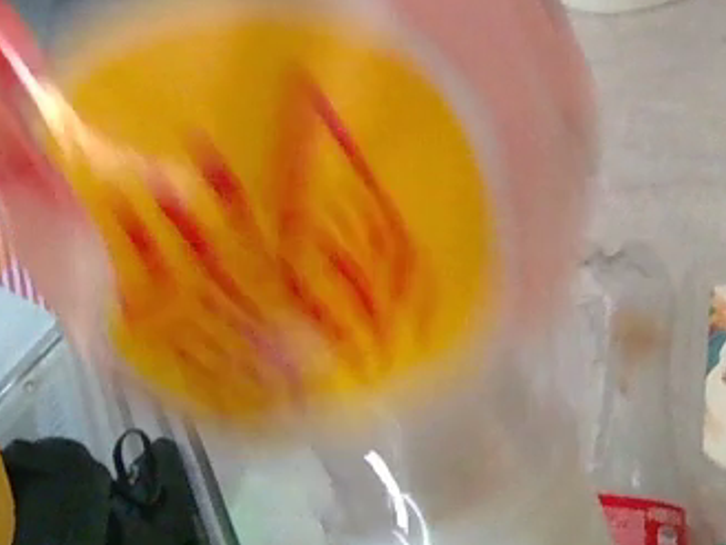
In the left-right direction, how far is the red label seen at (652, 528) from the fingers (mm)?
I'd say 98mm to the right.

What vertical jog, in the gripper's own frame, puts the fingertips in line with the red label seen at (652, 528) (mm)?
You'd move 208mm down.

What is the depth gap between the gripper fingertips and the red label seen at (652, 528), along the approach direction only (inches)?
Approximately 7in.

